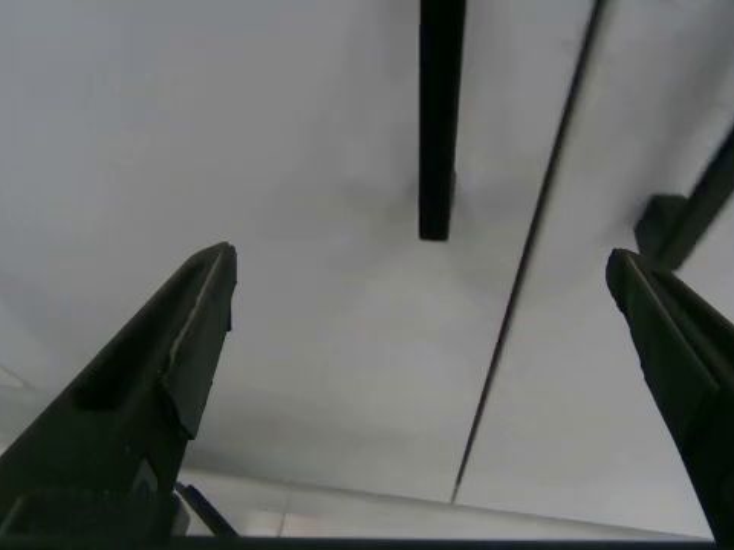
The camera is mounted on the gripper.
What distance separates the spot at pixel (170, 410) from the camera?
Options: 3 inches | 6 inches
3 inches

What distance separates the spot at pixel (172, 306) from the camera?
4 inches.

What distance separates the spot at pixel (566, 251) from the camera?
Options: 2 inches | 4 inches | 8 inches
8 inches

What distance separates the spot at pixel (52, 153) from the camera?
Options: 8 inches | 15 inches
8 inches

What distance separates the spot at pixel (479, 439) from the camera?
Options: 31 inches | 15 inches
15 inches

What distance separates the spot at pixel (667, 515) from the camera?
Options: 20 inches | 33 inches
20 inches

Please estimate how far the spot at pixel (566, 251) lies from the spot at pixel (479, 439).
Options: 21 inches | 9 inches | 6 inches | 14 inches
9 inches

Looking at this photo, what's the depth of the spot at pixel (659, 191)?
7 inches.

